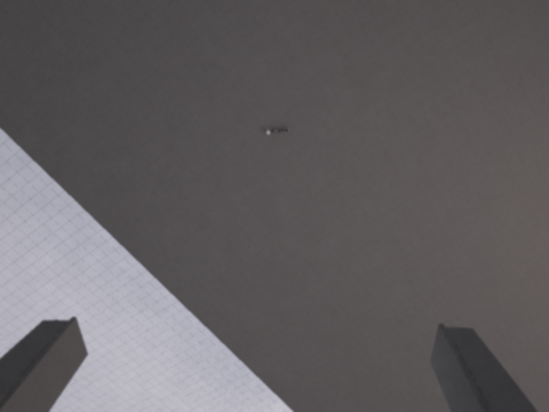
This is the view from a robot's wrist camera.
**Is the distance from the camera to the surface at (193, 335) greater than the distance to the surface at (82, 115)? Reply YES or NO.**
YES

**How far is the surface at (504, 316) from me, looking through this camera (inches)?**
15.2

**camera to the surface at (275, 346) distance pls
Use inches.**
16.4

